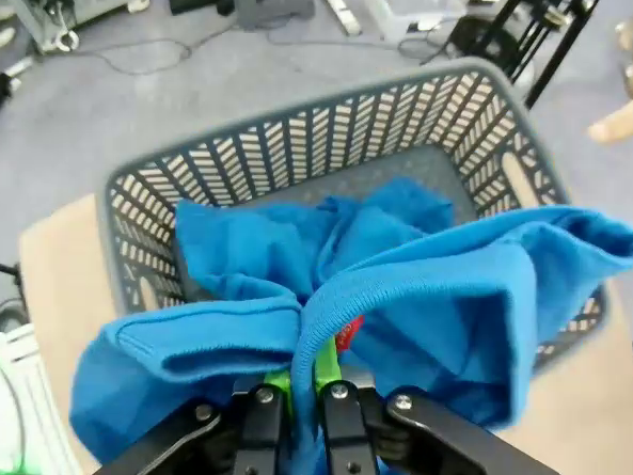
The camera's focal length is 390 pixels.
Query: Which would the camera see as farther away: the surface at (265, 5) or the surface at (214, 463)?
Result: the surface at (265, 5)
Query: I'd like the distance from the camera to the surface at (184, 250). Answer in centimetres.
Result: approx. 26.8 cm
Query: Of the surface at (351, 21) and the surface at (527, 130), which is a longer way from the camera?
Result: the surface at (351, 21)
Query: Is the surface at (335, 206) or is the surface at (518, 30) the farther one from the camera?
Result: the surface at (518, 30)
